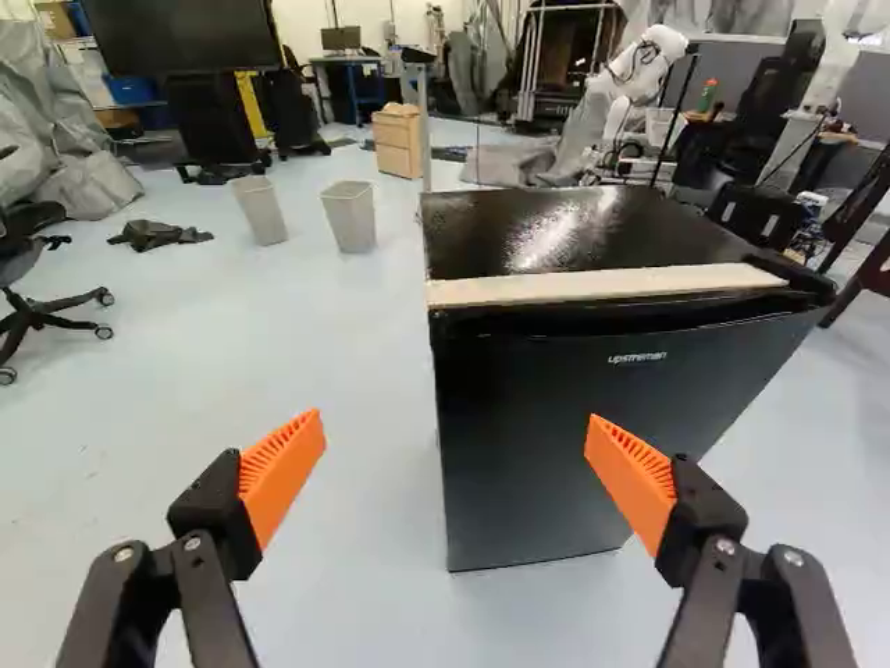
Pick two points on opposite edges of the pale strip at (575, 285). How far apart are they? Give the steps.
Real span: about 42.5 cm
Edge pixels: (426, 294), (771, 275)
Apparent span = sqrt((771 - 426)^2 + (294 - 275)^2) = 346 px
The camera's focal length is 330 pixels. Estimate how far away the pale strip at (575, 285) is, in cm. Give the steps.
Depth = focal length * real span / apparent span = 330 * 42.5 / 346 = 40.5 cm
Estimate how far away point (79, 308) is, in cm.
179.6
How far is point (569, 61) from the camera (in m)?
4.596
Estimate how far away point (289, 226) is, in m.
2.683
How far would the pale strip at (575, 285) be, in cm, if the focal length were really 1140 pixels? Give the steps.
Depth = focal length * real span / apparent span = 1140 * 42.5 / 346 = 140.0 cm
